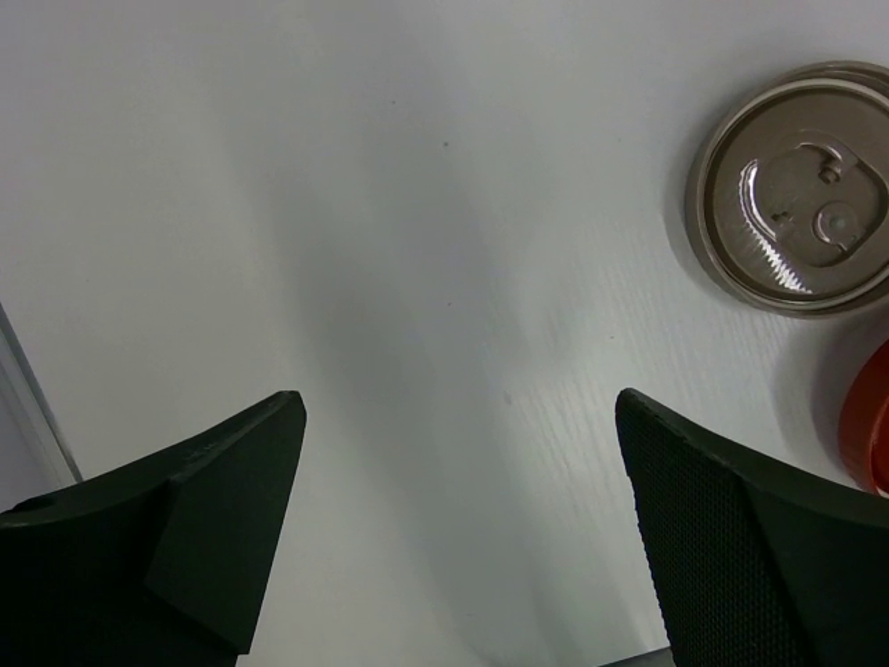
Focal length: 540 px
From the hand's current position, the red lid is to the right.
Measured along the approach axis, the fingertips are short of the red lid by 46 millimetres.
